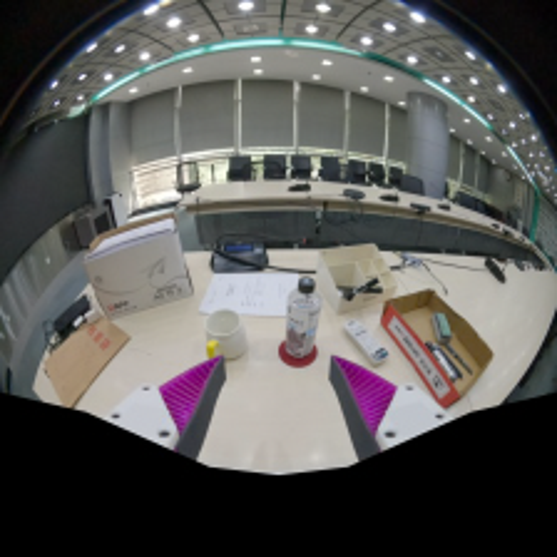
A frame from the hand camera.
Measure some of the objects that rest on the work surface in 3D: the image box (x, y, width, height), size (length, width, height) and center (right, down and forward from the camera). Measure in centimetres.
- white mug: [206, 308, 40, 53], [9.1, 8.3, 8.5], [-11.6, 13.2, 47.0] cm

